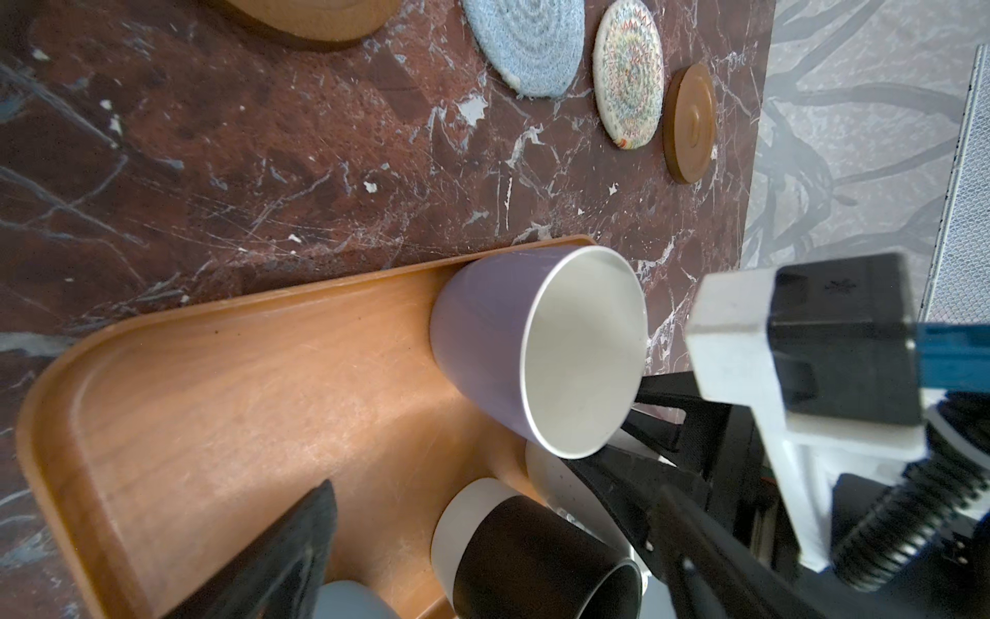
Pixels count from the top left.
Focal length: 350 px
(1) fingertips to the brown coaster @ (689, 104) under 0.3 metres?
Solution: No
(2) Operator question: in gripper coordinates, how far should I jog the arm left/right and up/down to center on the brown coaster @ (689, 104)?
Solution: Right 0.206 metres and up 0.103 metres
